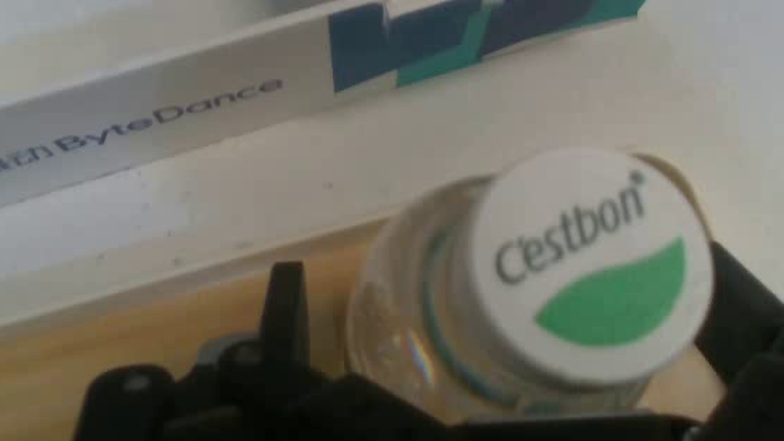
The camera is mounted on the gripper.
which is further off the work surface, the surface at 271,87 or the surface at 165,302 The surface at 271,87.
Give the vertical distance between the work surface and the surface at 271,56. 2.5 in.
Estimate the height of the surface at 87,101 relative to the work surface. 2.7 in.
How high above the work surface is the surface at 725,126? 0.0 in.
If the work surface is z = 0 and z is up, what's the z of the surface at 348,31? 2.5 in.
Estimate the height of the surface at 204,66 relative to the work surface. 2.7 in.
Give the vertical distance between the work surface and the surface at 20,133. 2.3 in.
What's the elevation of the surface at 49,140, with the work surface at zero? 1.9 in.
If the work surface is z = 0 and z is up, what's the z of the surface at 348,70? 1.3 in.
